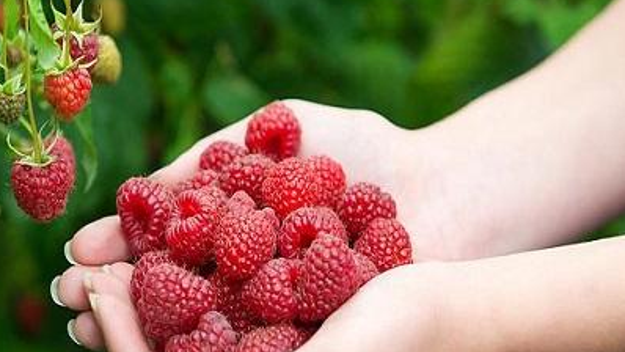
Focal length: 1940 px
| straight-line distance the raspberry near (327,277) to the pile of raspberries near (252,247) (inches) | 1.3 |
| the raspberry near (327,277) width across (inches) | 0.7 |
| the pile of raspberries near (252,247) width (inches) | 3.6 |
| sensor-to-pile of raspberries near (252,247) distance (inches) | 25.3 |
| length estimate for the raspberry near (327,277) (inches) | 1.1 |
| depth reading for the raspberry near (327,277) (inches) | 24.5 |
